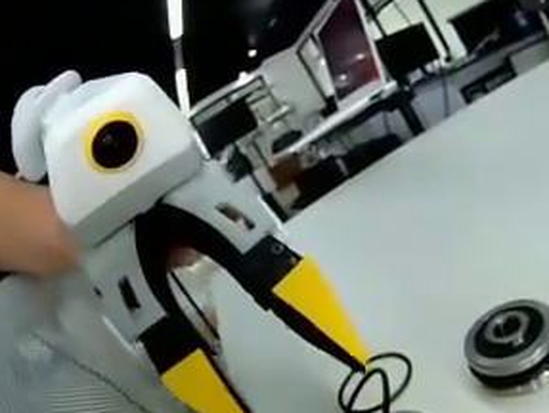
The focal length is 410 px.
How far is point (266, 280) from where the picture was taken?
0.16 metres

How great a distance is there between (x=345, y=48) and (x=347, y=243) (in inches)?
24.37

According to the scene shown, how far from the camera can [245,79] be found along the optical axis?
4.66 meters

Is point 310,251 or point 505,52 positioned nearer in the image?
point 310,251

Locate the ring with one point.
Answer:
[375, 389]

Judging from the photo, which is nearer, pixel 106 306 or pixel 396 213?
pixel 106 306

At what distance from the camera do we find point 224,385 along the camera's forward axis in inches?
5.42

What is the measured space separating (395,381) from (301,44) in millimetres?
4924

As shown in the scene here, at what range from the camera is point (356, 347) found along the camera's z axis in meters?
0.14

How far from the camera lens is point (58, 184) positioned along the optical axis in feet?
0.54

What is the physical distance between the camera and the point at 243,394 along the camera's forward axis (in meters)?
0.26

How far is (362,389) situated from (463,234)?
153 millimetres

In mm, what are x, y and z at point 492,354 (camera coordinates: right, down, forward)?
(84, 59, 135)

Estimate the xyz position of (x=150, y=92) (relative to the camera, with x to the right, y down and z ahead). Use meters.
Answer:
(-0.059, -0.051, 0.176)

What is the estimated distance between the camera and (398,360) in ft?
0.65

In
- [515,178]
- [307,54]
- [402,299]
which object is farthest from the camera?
[307,54]

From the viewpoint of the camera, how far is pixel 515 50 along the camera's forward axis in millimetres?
1793

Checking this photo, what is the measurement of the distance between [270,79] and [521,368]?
4.79m
